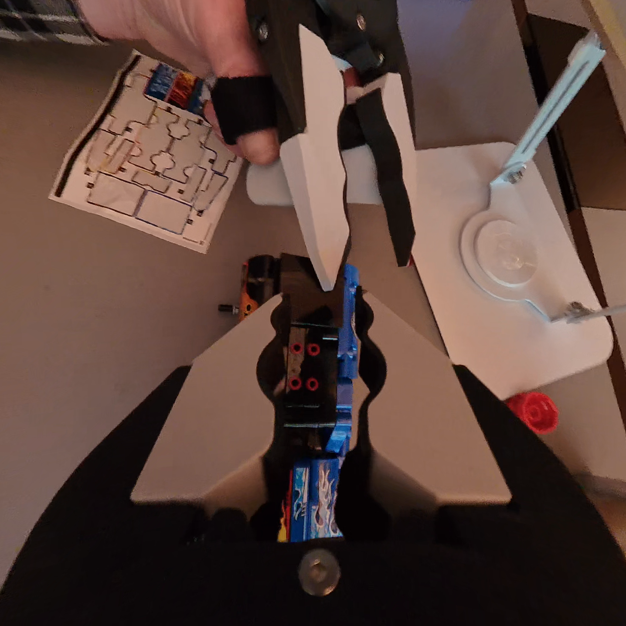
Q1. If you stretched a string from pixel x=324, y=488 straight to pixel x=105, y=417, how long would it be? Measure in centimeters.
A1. 14.4 cm

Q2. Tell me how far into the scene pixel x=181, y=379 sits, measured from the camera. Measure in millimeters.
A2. 88 mm

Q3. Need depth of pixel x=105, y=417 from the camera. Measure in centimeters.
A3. 21.4 cm

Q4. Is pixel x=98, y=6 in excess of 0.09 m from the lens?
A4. yes

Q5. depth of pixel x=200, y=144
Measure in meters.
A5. 0.282 m

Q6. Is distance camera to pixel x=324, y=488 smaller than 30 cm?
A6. yes

